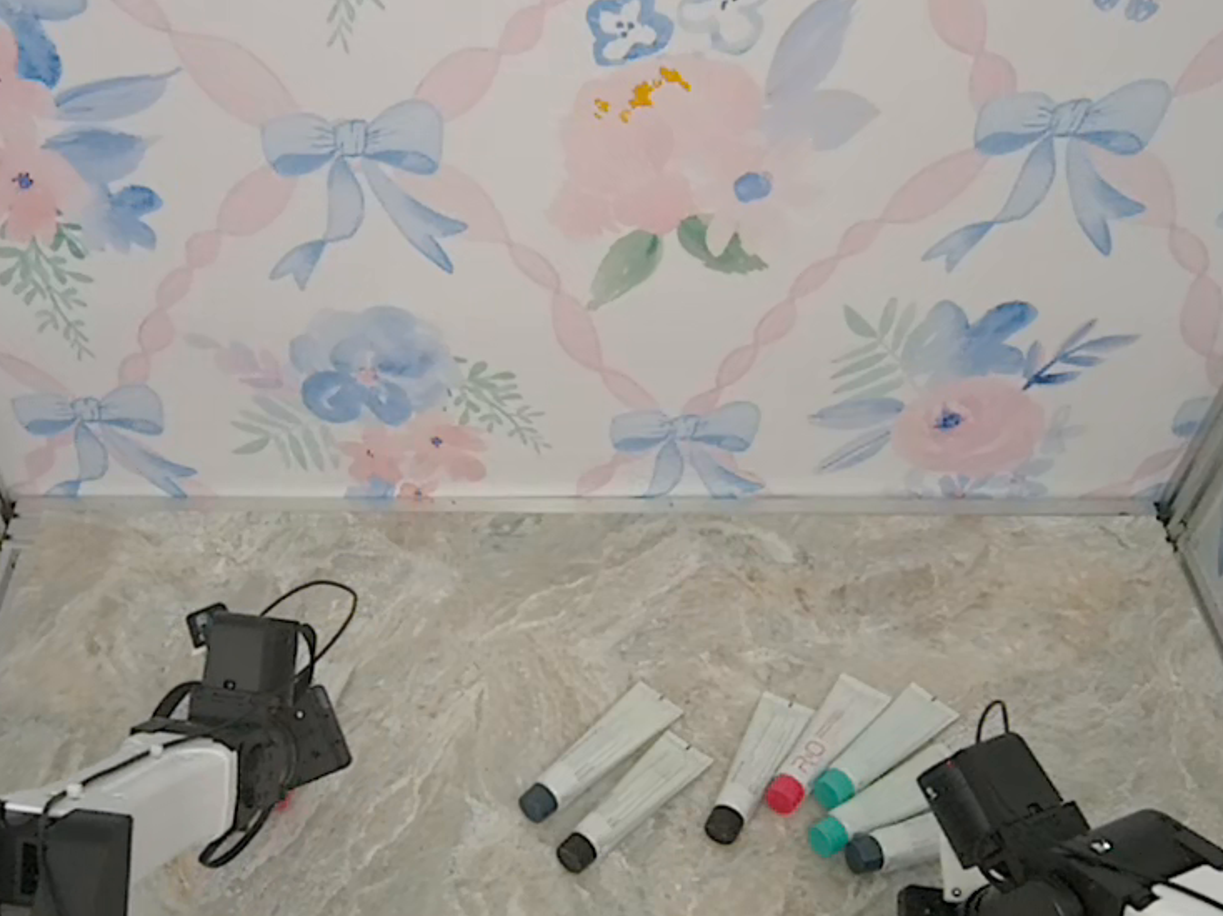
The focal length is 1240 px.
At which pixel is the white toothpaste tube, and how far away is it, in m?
(913, 713), 1.071 m
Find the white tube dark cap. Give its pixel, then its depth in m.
(673, 765), 1.035 m
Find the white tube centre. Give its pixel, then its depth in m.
(645, 715), 1.075 m
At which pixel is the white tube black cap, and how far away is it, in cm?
(727, 818), 98.7 cm
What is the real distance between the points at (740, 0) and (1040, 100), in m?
0.250
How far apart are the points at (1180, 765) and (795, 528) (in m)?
0.396
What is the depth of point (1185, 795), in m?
1.026
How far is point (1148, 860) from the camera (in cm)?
60.3
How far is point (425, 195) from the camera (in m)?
1.014
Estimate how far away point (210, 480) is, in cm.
125.9
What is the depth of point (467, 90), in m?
0.952
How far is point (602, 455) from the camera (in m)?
1.229
